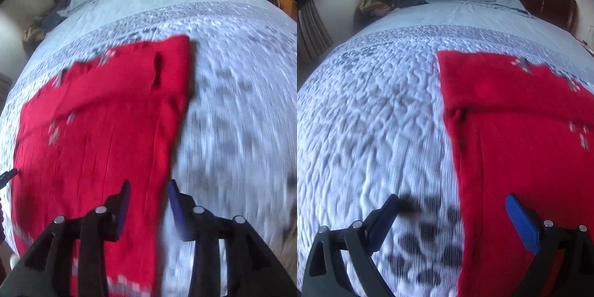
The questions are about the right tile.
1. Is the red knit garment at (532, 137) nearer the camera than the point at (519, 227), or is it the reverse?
the point at (519, 227)
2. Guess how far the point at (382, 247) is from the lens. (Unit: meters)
0.093 m
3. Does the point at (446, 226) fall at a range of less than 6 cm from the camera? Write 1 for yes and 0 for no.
0
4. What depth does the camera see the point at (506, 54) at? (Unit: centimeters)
26.3 cm
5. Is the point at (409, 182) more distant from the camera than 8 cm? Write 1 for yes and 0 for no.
1
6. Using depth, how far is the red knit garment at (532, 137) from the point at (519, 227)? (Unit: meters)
0.112 m
